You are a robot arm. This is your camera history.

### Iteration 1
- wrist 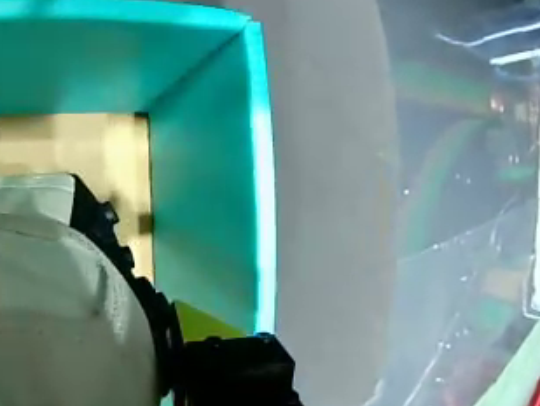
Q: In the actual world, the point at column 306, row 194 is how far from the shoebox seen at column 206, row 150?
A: It comes to 17.7 cm.

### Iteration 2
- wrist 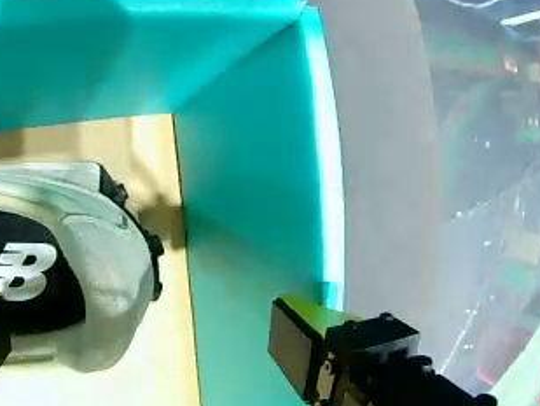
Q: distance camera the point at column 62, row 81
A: Roughly 10.9 cm from the viewpoint.
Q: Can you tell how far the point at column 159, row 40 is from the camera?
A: Somewhere near 9.4 cm.
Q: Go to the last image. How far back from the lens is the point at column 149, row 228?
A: Roughly 21.3 cm from the viewpoint.
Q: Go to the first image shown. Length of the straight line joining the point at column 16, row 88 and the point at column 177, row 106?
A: I'd say 8.6 cm.

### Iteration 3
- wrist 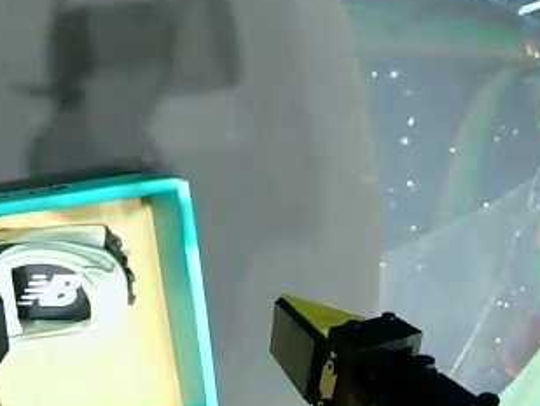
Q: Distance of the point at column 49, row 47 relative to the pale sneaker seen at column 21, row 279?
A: It's about 22.5 cm.
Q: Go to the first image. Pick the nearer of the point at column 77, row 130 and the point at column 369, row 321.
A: The point at column 77, row 130 sits closer.
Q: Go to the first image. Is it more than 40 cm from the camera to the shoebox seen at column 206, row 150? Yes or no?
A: No
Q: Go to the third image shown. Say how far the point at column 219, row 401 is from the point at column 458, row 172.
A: Roughly 165.3 cm.
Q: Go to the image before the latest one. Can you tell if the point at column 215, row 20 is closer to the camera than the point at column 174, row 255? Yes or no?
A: Yes
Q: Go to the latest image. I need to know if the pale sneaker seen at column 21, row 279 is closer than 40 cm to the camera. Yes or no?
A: Yes
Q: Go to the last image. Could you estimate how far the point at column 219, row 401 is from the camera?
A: Close to 41.2 cm.
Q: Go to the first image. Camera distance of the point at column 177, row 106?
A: The camera is 18.8 cm from the point at column 177, row 106.
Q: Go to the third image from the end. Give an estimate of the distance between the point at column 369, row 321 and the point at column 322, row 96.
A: Approximately 24.5 cm.
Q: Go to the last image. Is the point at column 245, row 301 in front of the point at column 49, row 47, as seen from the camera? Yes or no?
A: No
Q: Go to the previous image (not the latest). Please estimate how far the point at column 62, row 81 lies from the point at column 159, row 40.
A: About 4.4 cm, straight-line.
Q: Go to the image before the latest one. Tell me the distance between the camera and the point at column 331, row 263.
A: I'd estimate 11.1 cm.
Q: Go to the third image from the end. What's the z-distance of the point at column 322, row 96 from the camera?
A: The point at column 322, row 96 sits about 33.4 cm away.
